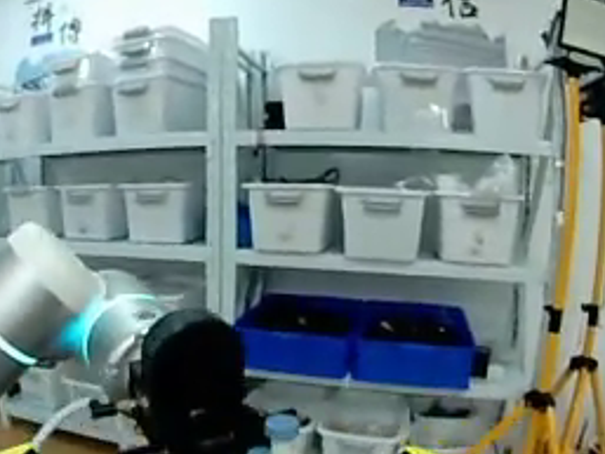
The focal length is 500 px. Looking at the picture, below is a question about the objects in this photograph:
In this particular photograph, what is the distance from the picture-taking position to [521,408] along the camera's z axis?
4.864 ft

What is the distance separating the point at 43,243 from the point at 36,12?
2703 millimetres

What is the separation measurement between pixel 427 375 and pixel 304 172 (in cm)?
99.2

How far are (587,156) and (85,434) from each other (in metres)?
2.567

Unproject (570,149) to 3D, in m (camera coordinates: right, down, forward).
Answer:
(0.849, -0.258, 1.390)

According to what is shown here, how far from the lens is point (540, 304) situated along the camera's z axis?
1.945 m

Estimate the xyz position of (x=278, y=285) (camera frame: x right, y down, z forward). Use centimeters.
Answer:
(-10.8, 27.2, 229.9)

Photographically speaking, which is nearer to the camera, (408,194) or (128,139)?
(408,194)

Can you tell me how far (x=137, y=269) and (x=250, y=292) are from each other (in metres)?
0.639

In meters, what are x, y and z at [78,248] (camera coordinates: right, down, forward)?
(-0.885, 0.073, 1.837)

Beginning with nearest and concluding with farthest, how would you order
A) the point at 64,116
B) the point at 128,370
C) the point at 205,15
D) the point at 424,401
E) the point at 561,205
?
the point at 128,370 < the point at 561,205 < the point at 64,116 < the point at 424,401 < the point at 205,15

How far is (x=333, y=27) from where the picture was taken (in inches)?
84.13

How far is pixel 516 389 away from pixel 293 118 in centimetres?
122.5

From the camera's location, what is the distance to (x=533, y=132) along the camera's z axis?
5.015ft

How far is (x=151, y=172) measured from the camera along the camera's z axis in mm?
2248

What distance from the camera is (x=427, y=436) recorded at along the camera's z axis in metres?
1.810

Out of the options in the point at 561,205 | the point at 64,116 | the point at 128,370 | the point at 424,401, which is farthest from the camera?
the point at 424,401

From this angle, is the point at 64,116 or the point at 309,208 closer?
the point at 309,208

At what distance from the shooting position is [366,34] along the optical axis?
2116 mm

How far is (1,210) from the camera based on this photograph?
7.209 ft

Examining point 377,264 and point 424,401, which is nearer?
point 377,264

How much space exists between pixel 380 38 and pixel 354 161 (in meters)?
0.581

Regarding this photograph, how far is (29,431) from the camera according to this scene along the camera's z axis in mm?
1989
